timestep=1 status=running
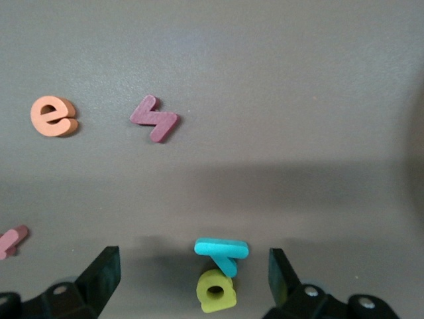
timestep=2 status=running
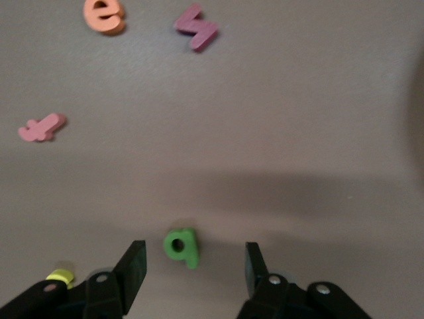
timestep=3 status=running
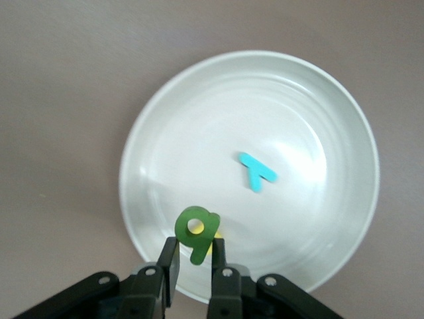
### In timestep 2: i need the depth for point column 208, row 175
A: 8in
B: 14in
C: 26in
A

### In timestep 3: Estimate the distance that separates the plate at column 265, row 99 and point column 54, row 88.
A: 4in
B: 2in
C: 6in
C

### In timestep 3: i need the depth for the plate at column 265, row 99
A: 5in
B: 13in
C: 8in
C

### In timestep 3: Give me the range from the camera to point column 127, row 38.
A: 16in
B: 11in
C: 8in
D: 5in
C

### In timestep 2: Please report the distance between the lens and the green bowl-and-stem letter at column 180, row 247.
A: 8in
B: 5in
A

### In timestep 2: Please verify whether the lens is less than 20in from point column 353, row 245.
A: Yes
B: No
A

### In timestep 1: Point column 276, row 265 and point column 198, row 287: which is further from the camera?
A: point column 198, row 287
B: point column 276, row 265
A

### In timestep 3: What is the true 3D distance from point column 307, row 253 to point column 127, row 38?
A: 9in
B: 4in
A

